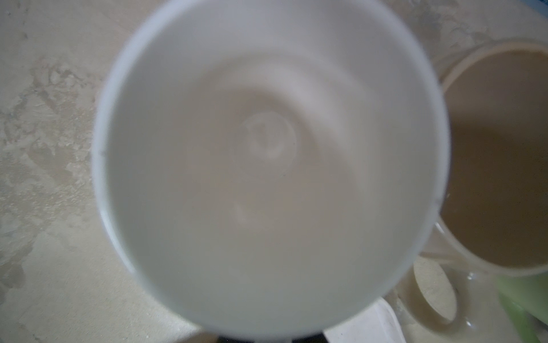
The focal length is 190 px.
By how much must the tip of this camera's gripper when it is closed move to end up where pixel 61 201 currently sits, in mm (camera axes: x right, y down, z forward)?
(-164, -27, 58)

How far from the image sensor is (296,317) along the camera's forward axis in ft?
0.178

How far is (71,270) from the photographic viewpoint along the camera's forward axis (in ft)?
0.502

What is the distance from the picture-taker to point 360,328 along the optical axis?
0.159 meters

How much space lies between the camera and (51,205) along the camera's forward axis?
0.498ft

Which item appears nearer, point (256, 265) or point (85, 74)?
point (256, 265)

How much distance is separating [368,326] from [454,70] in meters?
0.180

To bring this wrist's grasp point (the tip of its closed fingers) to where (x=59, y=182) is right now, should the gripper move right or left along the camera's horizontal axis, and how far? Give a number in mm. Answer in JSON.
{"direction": "left", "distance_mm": 166}

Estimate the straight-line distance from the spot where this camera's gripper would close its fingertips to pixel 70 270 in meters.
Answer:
0.170

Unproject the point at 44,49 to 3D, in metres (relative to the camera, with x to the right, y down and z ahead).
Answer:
(-0.177, -0.087, 0.150)

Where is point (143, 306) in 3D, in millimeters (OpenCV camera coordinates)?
(-103, 104, 155)

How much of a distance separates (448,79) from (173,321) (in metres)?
0.222

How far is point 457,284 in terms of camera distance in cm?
8.8

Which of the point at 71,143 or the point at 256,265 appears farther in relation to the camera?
the point at 71,143

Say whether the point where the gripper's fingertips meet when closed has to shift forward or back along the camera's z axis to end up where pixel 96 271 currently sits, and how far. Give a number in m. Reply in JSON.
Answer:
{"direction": "forward", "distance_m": 0.059}

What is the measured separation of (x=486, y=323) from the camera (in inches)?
3.39

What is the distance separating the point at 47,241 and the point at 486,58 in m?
0.284

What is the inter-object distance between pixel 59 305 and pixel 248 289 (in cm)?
19.7

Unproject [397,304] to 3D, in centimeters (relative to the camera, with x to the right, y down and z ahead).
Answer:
(10.8, 10.8, 16.4)

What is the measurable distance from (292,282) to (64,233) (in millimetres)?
193

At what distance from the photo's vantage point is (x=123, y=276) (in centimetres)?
15.5

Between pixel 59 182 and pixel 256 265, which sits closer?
pixel 256 265

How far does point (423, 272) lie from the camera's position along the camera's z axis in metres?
0.165

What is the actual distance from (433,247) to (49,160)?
0.255m

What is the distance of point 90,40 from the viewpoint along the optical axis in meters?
0.152
